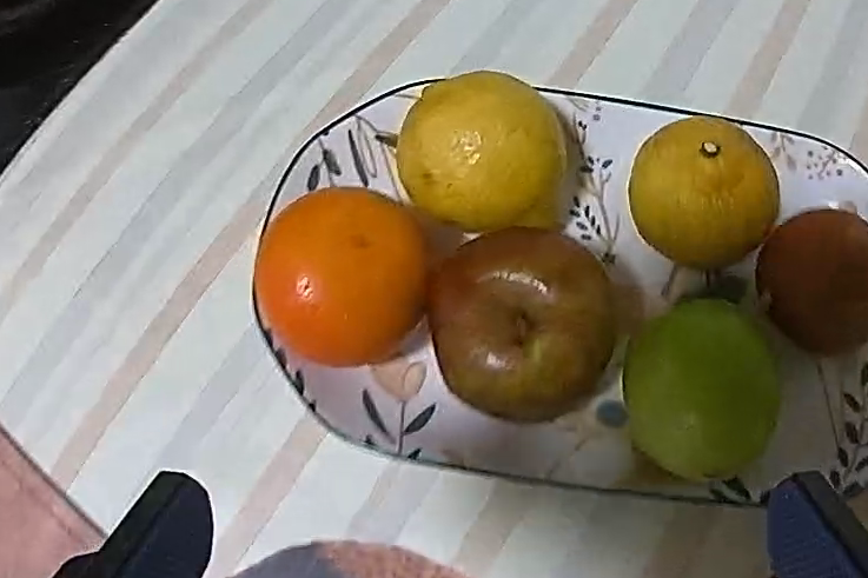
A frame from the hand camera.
> Were the brown fruit @ [826, 279] exchanged with an item placed at the very middle of the picture, in which direction, right or left, would the item be carried?
right
> After a left-right flip of the image, is the lemon @ [482, 167] to the left or right of the yellow citrus @ [706, 191]?
right
> To keep the green fruit @ [700, 391] from colliding with the lemon @ [482, 167], which sideways direction in the image should it not be moved, right or left?
left
> Counting items across the picture from one side, which side, right or left, should you count from for the brownish apple @ [523, 338] to be counted before the brown fruit @ [826, 279]?
left
